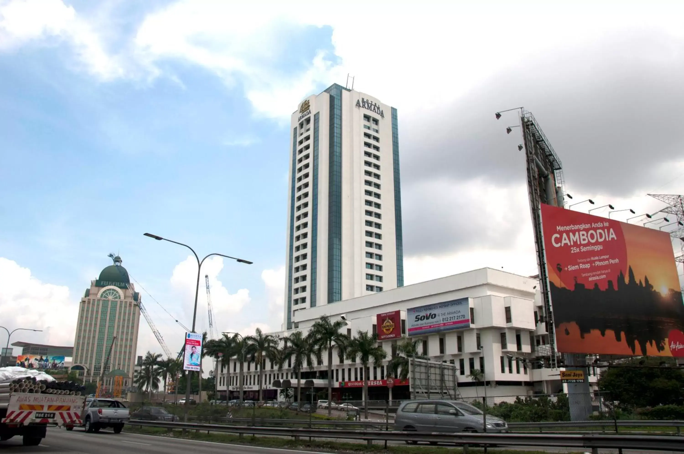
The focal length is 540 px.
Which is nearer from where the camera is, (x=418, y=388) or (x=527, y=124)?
(x=418, y=388)

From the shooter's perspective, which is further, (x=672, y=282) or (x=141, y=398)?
(x=141, y=398)

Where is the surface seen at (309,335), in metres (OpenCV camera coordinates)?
(-4.33, 14.54, 72.44)

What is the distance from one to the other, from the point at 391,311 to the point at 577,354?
43021 millimetres

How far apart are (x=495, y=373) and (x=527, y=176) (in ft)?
98.4

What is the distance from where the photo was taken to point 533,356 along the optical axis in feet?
213

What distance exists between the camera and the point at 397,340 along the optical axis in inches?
3027

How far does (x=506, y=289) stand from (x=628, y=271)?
36.8 metres

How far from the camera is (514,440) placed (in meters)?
15.1

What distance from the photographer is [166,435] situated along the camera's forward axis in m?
26.8

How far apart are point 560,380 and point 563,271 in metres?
36.2

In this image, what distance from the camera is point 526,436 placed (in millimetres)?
14539

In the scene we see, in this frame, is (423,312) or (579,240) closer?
(579,240)

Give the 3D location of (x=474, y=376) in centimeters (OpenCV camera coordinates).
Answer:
(1604, 1808, 6525)

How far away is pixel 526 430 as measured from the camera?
25.2 meters

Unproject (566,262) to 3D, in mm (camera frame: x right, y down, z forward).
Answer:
(15387, 2444, 37000)

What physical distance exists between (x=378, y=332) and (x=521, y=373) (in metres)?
20.9

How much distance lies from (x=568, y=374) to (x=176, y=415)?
24.3m

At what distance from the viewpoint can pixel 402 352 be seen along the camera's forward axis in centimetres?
6650

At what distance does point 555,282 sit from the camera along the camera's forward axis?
119 ft

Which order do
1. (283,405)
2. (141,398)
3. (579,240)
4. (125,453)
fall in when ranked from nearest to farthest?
1. (125,453)
2. (579,240)
3. (283,405)
4. (141,398)

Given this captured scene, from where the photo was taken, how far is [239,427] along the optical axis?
23.1 metres

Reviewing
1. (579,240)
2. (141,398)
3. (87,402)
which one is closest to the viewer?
(87,402)
